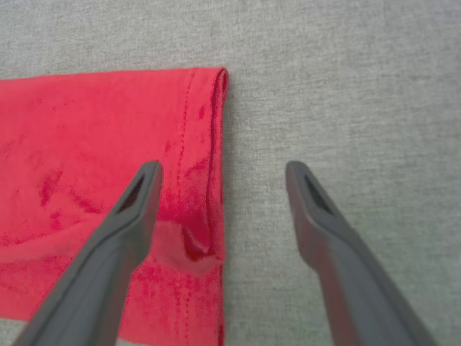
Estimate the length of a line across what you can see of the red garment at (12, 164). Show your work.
True size ≈ 12.9 cm
Edge pixels: (11, 318), (14, 80)
Size in pixels = sqrt((14 - 11)^2 + (318 - 80)^2) = 238 px
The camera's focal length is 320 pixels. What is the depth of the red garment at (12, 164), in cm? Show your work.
Depth = focal length * true size / size in pixels = 320 * 12.9 / 238 = 17.3 cm
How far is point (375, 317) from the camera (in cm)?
6.1
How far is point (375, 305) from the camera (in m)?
0.063
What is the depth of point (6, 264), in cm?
16.1
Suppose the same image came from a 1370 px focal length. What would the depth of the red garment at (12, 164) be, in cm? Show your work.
Depth = focal length * true size / size in pixels = 1370 * 12.9 / 238 = 74.3 cm
